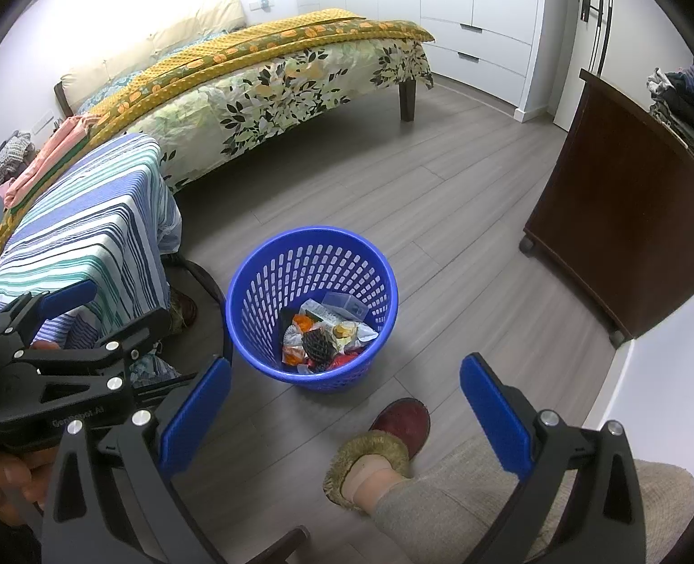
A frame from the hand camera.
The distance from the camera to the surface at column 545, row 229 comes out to 60 cm.
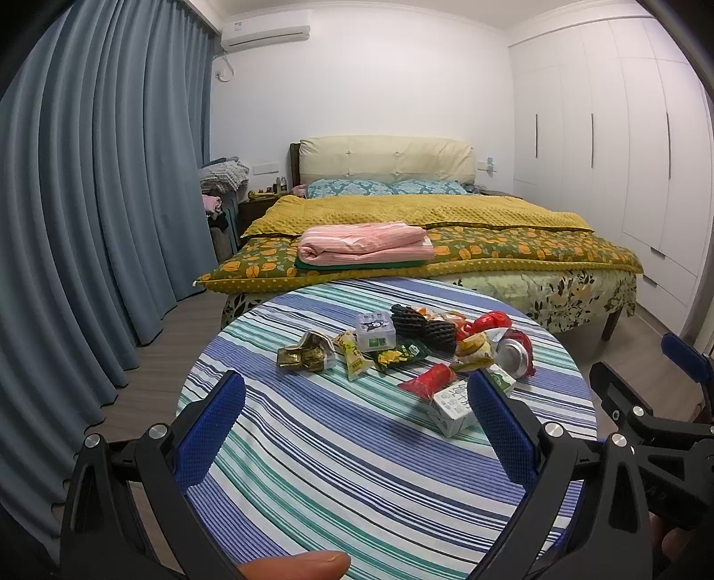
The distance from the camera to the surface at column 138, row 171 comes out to 105 cm.
